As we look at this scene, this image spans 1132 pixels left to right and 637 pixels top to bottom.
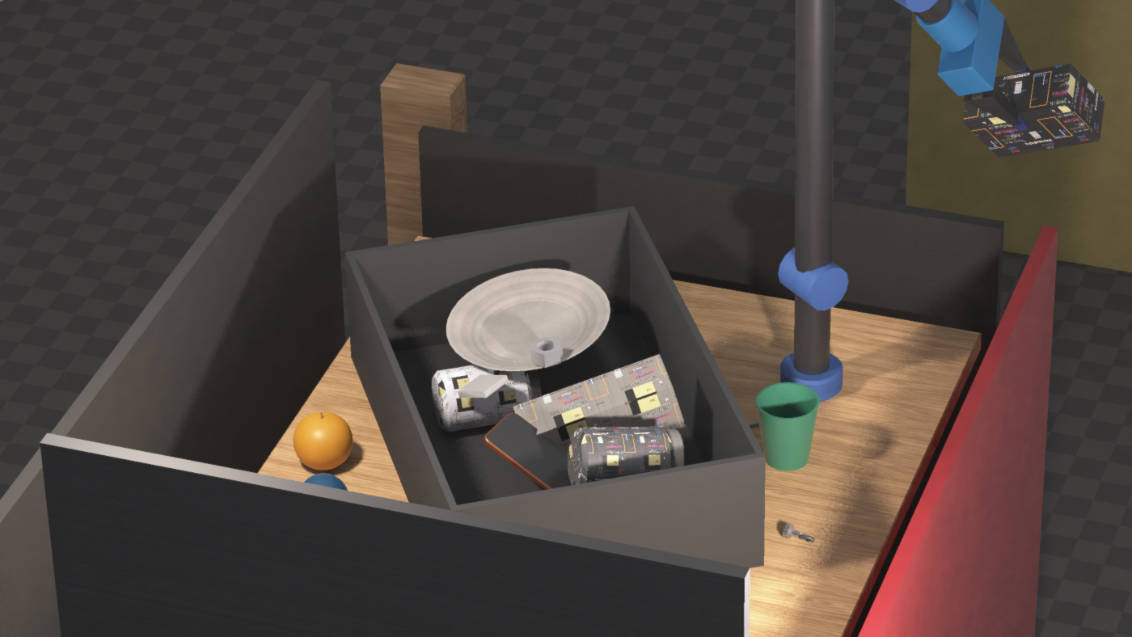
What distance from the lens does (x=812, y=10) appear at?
520.7 cm

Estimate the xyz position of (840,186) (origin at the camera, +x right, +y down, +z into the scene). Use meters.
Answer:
(0.488, -0.235, 7.398)

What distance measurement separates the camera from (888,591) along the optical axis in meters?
4.896

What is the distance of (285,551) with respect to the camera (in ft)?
15.470

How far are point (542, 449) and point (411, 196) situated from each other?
1.605 m

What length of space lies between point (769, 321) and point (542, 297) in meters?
0.337

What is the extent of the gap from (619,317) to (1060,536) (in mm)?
1145

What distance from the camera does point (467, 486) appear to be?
17.665 feet

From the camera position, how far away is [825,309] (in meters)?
5.454

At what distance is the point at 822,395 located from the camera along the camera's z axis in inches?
217.41

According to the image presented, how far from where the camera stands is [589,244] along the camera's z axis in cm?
562.9

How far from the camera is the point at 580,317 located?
5.518m

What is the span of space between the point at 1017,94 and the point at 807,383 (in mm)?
476

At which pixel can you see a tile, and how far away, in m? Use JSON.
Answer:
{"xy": [483, 385], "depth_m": 5.400}

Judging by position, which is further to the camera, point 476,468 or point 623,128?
point 623,128

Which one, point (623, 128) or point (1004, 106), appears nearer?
point (1004, 106)

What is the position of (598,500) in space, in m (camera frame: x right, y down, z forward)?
(0.040, 0.224, 5.113)

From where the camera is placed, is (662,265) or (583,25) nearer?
(662,265)

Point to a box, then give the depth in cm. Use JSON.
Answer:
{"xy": [1045, 111], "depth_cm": 549.5}
